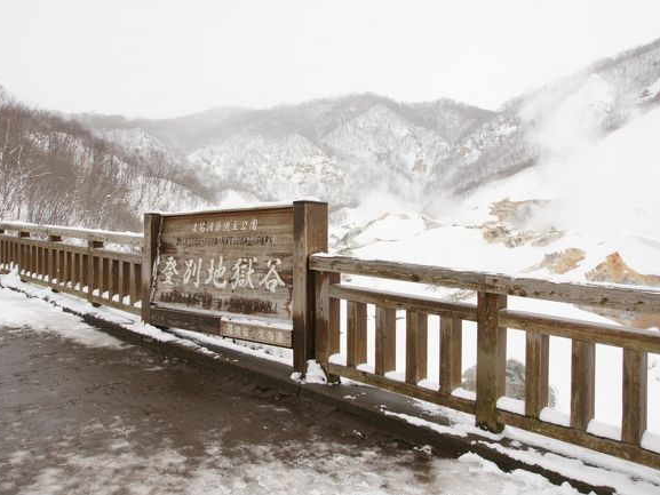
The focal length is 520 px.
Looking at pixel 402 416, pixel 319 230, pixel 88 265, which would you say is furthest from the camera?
pixel 88 265

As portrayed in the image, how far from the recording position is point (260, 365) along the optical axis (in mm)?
4788

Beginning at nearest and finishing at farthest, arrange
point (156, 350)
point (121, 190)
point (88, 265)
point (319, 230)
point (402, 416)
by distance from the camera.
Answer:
point (402, 416)
point (319, 230)
point (156, 350)
point (88, 265)
point (121, 190)

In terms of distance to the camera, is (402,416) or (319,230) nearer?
(402,416)

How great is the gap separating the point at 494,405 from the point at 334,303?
60.6 inches

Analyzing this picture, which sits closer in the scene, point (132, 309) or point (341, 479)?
point (341, 479)

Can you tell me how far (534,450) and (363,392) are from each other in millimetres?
1401

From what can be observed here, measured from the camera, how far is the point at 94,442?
10.6ft

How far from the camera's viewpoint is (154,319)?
19.2 feet

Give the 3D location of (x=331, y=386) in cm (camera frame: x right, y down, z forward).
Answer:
(1, 112, 420)

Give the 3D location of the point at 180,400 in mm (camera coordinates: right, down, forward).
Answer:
(-1182, 1209, 4105)

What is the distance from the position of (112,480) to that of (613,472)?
8.62 ft

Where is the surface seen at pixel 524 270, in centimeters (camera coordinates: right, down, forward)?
(678, 80, 1841)

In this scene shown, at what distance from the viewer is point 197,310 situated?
5.38 metres

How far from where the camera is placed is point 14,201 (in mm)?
36881

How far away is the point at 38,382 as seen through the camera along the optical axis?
4.49m

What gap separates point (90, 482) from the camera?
274cm

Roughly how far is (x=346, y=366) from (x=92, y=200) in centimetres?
4606

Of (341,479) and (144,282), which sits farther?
(144,282)

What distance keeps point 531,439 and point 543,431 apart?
6.7 inches

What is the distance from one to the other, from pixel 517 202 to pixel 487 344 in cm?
4250

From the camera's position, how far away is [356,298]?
13.3 ft

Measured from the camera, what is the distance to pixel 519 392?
22.6 feet
